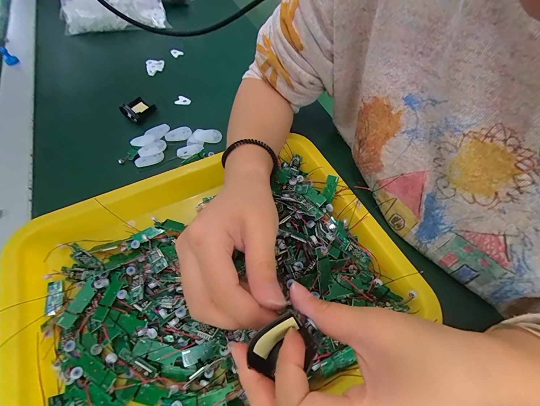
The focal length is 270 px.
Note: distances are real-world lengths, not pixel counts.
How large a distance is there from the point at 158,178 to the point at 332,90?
21.0 cm

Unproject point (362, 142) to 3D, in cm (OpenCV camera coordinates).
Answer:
(9.4, -6.2, 27.4)

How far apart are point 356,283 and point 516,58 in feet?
0.62

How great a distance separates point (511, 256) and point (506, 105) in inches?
4.46

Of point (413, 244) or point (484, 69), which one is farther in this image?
point (413, 244)

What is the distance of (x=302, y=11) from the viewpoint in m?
0.23

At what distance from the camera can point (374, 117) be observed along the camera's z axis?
244mm

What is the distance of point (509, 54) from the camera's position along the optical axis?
15.5cm

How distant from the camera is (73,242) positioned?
0.28 meters

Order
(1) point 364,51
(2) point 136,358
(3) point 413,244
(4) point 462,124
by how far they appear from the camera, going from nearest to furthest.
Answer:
1. (4) point 462,124
2. (2) point 136,358
3. (1) point 364,51
4. (3) point 413,244

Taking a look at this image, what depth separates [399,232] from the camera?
28.8 centimetres

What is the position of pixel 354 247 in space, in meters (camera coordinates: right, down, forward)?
(0.080, 0.041, 0.254)

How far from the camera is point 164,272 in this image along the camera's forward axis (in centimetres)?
24.7

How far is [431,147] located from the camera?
216 mm

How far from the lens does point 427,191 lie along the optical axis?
0.778ft

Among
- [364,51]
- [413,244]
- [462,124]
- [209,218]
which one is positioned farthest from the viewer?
[413,244]

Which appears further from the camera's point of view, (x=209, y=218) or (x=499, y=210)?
(x=499, y=210)

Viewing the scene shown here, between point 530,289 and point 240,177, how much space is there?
0.797 ft

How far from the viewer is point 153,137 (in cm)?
36.1

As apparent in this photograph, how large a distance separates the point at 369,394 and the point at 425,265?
0.658 ft

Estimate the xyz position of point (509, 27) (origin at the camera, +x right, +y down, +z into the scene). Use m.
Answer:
(0.132, -0.097, 0.149)

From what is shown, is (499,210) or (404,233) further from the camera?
(404,233)

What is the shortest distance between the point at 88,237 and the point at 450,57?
0.35 meters
